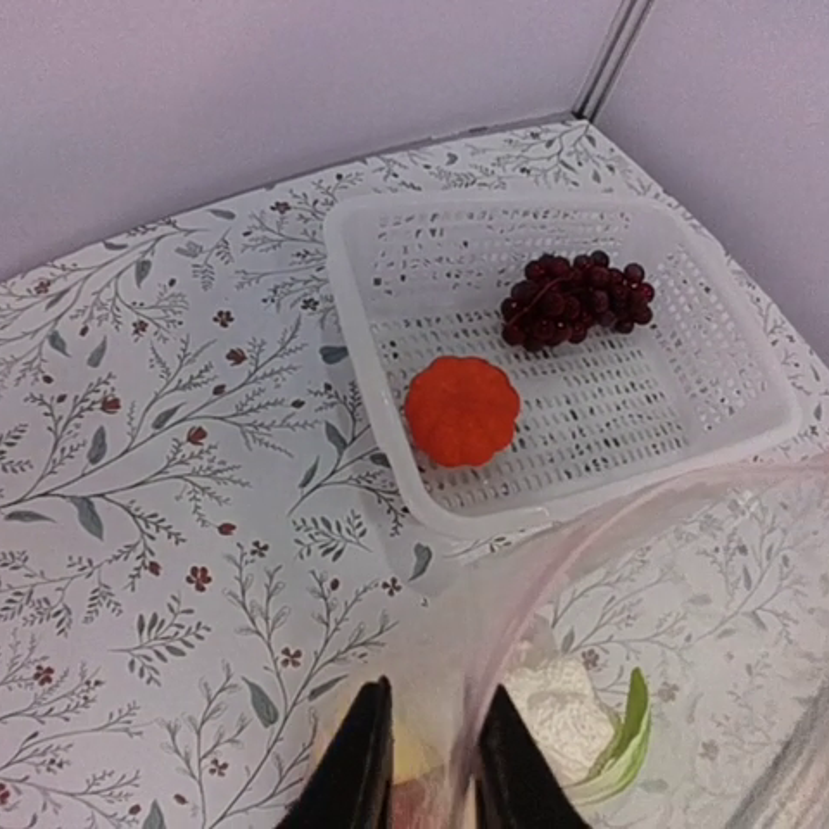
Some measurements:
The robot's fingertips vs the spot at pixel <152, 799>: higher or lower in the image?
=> higher
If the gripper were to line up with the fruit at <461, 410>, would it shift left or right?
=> right
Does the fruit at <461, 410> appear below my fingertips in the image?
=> no
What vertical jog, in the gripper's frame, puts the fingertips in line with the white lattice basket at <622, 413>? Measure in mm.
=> 135 millimeters down
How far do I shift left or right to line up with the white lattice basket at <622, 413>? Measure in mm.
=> 168 millimeters right
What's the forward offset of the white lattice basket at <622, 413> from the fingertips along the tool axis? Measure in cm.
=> 39.2 centimeters
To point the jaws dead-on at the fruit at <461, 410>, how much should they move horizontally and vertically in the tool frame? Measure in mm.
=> 19 millimeters right and 82 millimeters down
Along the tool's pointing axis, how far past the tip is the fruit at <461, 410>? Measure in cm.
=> 28.9 centimeters
